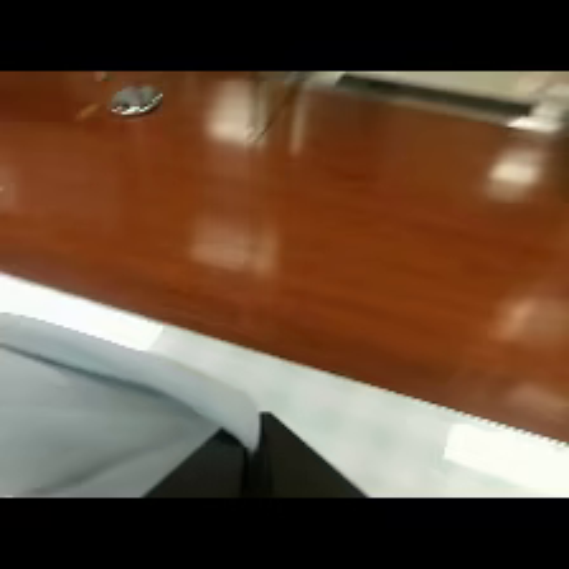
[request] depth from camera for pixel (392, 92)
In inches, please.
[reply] Roughly 51.8in from the viewpoint.
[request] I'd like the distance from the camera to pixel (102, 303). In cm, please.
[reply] The camera is 91.8cm from pixel (102, 303).
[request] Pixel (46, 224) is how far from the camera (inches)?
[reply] Maybe 41.1in.
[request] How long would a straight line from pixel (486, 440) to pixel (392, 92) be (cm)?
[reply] 90.9cm or so.
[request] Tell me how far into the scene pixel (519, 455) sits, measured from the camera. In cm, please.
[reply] Depth: 67.2cm.
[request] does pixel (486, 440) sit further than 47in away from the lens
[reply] nope
